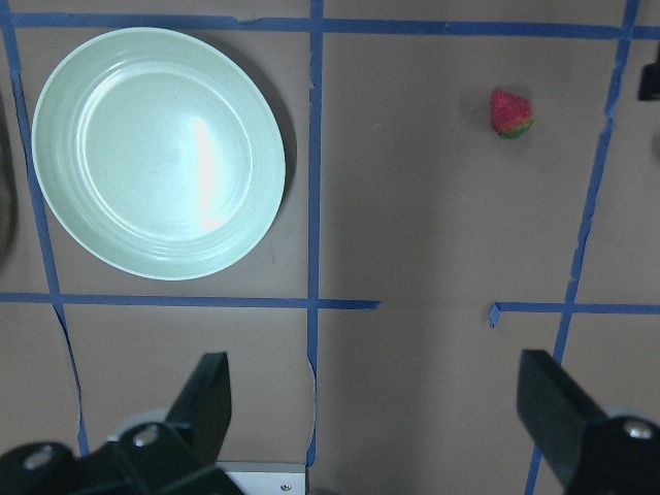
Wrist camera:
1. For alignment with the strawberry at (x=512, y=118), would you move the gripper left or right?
right
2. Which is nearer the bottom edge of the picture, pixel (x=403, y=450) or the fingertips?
Pixel (x=403, y=450)
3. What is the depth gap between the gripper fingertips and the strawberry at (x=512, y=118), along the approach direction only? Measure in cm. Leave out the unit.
23.4
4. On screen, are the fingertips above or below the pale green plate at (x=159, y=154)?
Below
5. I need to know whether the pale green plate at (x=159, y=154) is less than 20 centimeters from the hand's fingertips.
No
